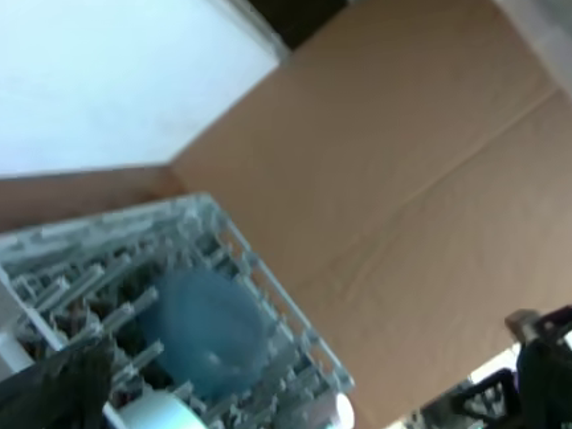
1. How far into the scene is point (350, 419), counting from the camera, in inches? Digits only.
27.6
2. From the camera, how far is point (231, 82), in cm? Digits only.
85.9
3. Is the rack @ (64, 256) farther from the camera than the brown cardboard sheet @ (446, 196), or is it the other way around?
brown cardboard sheet
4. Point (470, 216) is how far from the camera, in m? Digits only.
0.905
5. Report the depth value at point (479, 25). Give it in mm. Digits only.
846
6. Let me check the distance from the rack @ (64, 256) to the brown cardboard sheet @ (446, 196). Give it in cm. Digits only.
72.9
